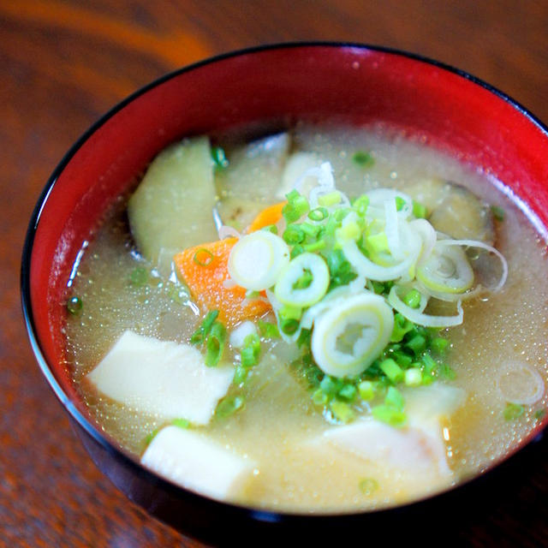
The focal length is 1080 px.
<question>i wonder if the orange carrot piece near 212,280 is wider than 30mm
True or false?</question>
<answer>False</answer>
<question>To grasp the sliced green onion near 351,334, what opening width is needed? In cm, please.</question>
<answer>1.8cm</answer>
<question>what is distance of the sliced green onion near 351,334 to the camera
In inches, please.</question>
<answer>8.4in</answer>
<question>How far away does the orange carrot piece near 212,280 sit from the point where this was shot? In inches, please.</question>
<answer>9.2in</answer>
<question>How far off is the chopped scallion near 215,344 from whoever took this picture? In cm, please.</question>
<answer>22.3cm</answer>
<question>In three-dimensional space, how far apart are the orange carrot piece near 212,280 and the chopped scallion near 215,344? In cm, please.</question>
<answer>1.6cm</answer>
